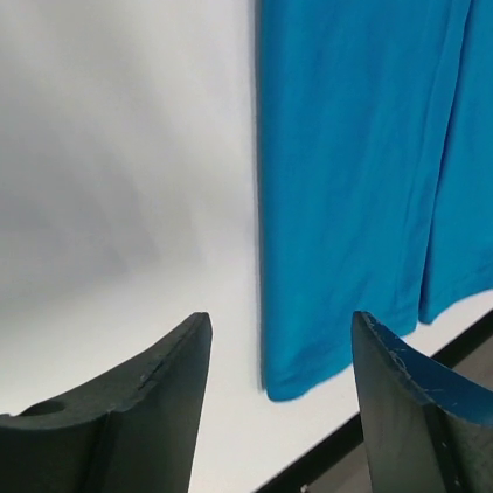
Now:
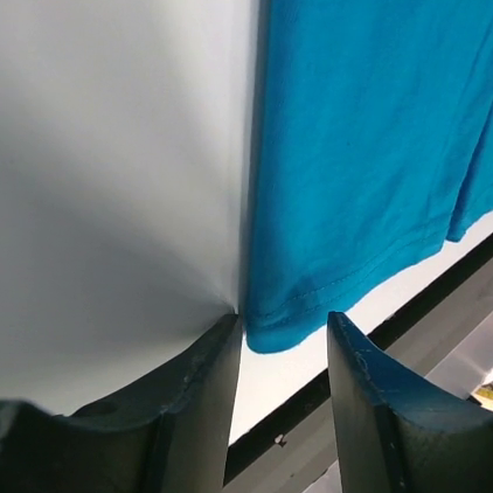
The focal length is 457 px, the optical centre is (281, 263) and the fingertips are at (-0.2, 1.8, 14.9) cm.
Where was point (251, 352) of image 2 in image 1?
[269, 401]
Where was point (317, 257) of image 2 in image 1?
[308, 336]
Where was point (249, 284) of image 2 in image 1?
[264, 352]
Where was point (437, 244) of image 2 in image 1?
[410, 326]
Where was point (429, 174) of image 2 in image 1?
[390, 278]
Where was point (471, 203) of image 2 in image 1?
[435, 296]
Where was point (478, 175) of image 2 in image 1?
[434, 276]
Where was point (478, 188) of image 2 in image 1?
[439, 284]
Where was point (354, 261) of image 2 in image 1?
[337, 339]
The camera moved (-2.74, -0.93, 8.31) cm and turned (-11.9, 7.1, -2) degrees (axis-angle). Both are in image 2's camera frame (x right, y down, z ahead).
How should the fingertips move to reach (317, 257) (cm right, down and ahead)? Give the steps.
Match in image 1: (308, 336)
Lens distortion: small
Without the rotation = (308, 336) rotated by (11.9, -7.1, 2) degrees = (250, 240)
Shift in x = 250 - 317 = -67 px
Pixels from centre = 250 - 281 = -31 px
Depth = (focal length * move right - pixels from centre * move ahead) / shift = (457 * (-2.74) - (-31) * 8.31) / (-67) = (-1252.18 - (-257.61)) / (-67) = -994.57 / (-67) = 14.8 cm
Right of the camera = (x - centre x) * depth / focal length = (317 - 281) * 14.8 / 457 = 1.2 cm
Down from the camera = (y - centre y) * depth / focal length = (257 - 263) * 14.8 / 457 = -0.2 cm
From the fingertips = (right, down, depth) - fingertips = (1.2, -0.2, 14.8) - (-0.2, 1.8, 14.9) = (1.4, -2.0, -0.1) cm
Is that point where the fingertips would close? maybe
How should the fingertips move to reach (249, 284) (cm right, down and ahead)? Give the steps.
Match in image 1: (264, 352)
Lens distortion: small
Without the rotation = (264, 352) rotated by (11.9, -7.1, 2) degrees = (206, 255)
Shift in x = 206 - 249 = -43 px
Pixels from centre = 206 - 281 = -75 px
Depth = (focal length * move right - pixels from centre * move ahead) / shift = (457 * (-2.74) - (-75) * 8.31) / (-43) = (-1252.18 - (-623.25)) / (-43) = -628.93 / (-43) = 14.6 cm
Right of the camera = (x - centre x) * depth / focal length = (249 - 281) * 14.6 / 457 = -1.0 cm
Down from the camera = (y - centre y) * depth / focal length = (284 - 263) * 14.6 / 457 = 0.7 cm
From the fingertips = (right, down, depth) - fingertips = (-1.0, 0.7, 14.6) - (-0.2, 1.8, 14.9) = (-0.8, -1.1, -0.3) cm
Is that point where the fingertips would close? maybe
